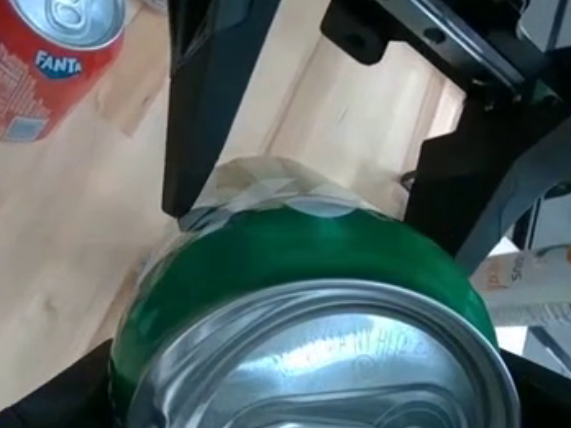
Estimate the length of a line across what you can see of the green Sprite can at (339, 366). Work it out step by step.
Physical span ≈ 5.6 cm
Edges: (112, 368), (502, 365)
Span in the image = √((502 - 112)² + (368 - 365)²) = 390 px
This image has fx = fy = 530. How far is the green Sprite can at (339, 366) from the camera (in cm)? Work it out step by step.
Distance = focal length · physical span / span in the image = 530 · 5.6 / 390 = 7.6 cm
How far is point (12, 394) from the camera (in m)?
0.314
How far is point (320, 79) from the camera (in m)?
0.500
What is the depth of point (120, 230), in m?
0.365
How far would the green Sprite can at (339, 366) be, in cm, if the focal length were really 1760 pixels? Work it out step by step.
Distance = focal length · physical span / span in the image = 1760 · 5.6 / 390 = 25.3 cm
